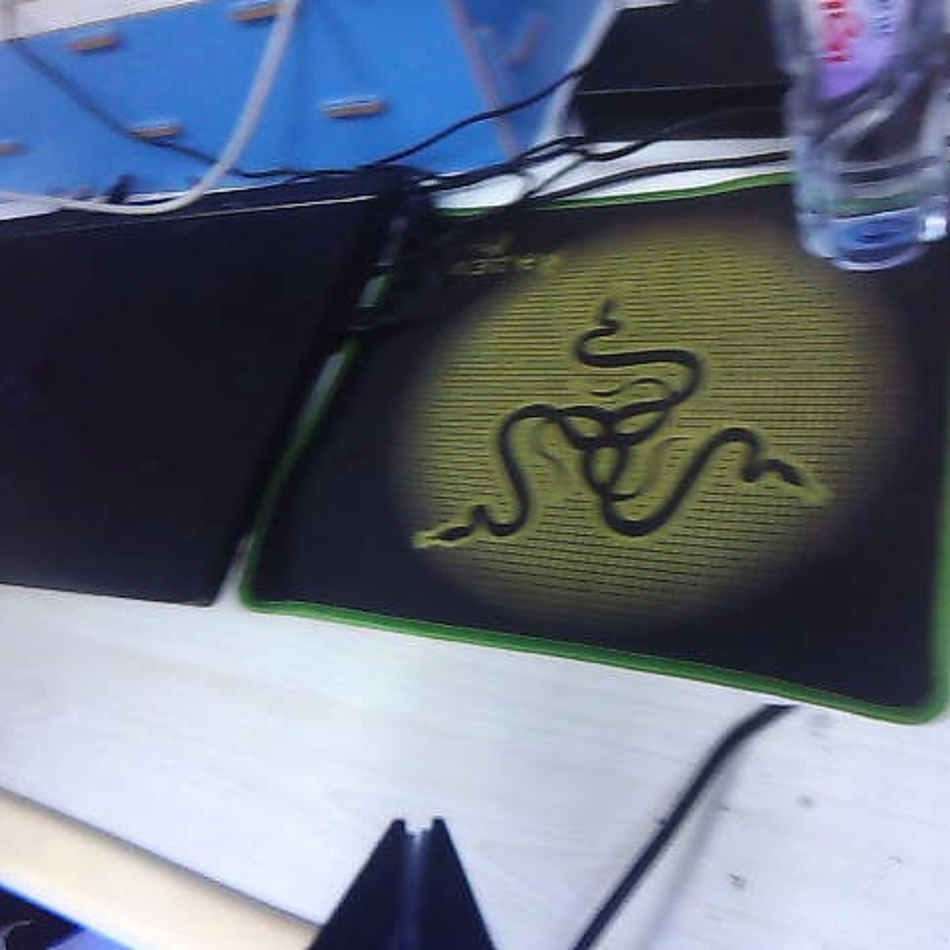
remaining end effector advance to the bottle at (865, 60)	10.4 in
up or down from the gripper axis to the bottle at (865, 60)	up
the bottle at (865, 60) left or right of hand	right
